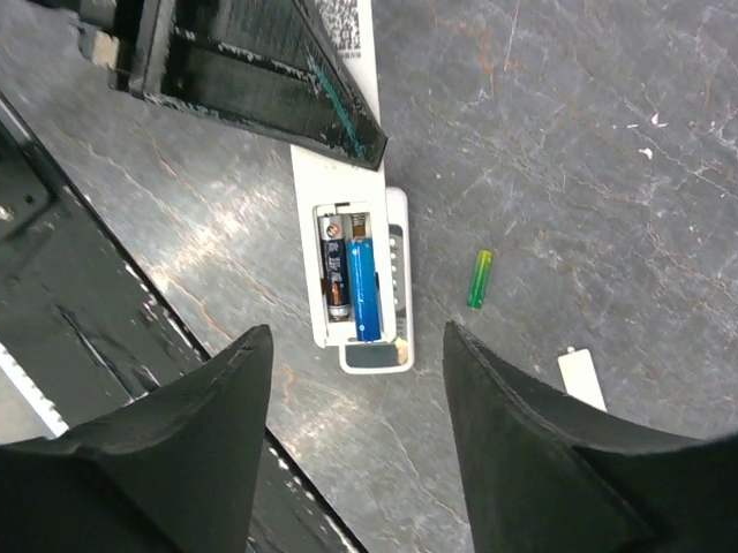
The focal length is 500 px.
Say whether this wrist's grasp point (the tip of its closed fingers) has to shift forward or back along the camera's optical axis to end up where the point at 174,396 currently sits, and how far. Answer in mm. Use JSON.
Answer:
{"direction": "back", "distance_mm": 60}

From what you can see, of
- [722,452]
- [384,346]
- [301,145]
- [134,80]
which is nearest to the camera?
[722,452]

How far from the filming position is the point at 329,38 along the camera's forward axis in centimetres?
17.4

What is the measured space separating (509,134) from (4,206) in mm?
379

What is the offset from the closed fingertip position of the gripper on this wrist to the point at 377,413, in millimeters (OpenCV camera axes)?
(10, 86, 227)

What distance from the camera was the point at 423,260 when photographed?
0.372 meters

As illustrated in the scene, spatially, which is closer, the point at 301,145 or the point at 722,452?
the point at 722,452

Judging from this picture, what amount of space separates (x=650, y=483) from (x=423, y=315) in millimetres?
328

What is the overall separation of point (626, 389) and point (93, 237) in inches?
16.44

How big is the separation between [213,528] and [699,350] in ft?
1.307

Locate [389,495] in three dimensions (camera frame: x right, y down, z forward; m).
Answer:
(0.015, 0.167, 0.379)

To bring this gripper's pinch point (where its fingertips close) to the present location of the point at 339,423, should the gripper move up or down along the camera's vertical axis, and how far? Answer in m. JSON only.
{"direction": "down", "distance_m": 0.094}

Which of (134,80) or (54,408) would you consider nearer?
(134,80)

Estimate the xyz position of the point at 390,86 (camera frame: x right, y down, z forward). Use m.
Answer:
(0.016, -0.140, 0.368)

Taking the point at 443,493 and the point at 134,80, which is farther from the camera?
the point at 443,493

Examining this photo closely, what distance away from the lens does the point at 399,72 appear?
1.206ft

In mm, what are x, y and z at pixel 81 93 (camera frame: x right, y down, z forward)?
(-217, -138, 370)

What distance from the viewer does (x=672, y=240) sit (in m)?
0.371

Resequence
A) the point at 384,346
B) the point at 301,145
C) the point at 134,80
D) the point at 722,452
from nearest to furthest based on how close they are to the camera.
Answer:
1. the point at 722,452
2. the point at 134,80
3. the point at 301,145
4. the point at 384,346

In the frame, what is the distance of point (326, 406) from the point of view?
1.235 feet

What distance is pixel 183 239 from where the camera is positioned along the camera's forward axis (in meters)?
0.373

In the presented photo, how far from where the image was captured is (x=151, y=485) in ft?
0.199

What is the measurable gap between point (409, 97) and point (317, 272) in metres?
0.217

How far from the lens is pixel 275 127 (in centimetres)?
17.8

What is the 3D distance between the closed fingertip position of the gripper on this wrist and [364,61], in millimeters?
101

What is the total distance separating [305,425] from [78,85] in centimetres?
30.8

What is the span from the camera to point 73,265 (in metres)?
0.372
